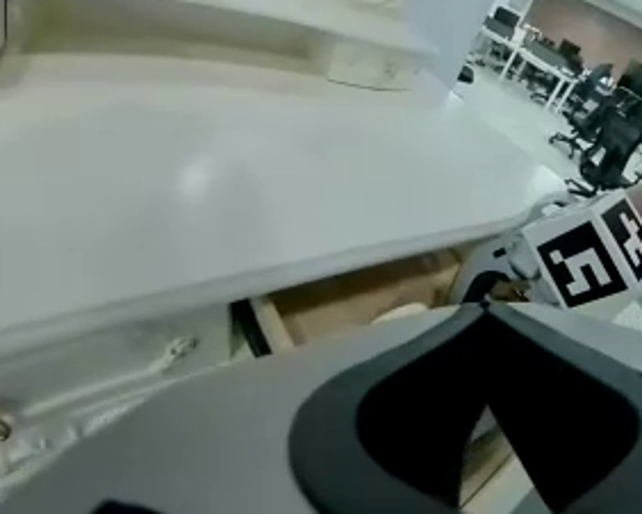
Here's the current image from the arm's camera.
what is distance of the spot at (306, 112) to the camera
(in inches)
15.8 in
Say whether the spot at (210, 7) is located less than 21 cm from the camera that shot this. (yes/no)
no
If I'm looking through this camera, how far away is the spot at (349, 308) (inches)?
16.3 in
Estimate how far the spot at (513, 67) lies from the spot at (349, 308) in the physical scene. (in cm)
442.6 cm
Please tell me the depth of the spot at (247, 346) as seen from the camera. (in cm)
35.2 cm
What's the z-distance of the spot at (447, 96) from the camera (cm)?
58.1 cm
